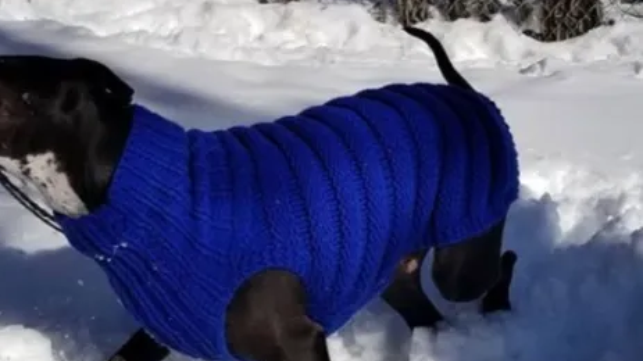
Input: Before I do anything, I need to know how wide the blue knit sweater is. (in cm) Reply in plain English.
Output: Looks like 33 cm.
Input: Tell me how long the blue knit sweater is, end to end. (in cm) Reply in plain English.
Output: Around 68 cm long.
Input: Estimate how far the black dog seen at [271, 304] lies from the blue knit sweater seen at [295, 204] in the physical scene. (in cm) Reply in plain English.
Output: My estimate is 16 cm.
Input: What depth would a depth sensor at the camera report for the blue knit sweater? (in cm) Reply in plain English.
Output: Maybe 231 cm.
